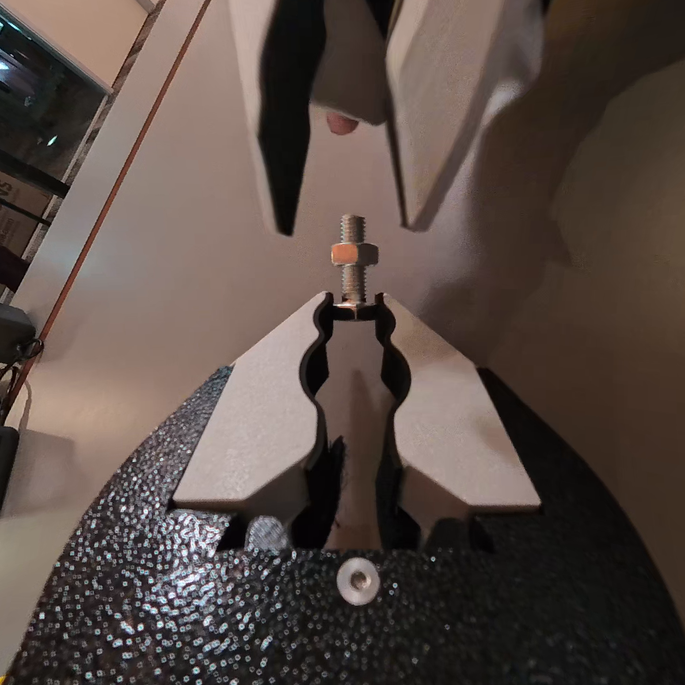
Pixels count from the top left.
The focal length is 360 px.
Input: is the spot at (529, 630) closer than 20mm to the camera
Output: No.
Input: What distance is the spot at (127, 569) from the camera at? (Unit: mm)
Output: 56mm.
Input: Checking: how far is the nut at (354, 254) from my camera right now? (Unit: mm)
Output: 122mm.
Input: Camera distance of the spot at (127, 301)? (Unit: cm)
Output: 30.4cm.
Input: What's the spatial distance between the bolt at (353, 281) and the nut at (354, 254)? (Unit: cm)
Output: 0.9cm.
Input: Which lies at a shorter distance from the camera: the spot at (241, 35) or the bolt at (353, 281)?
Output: The spot at (241, 35).
